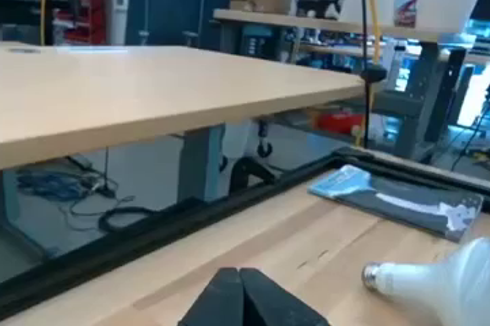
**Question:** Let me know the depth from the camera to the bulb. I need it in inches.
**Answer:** 13.5

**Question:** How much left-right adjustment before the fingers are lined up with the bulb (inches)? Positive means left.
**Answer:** -7.6

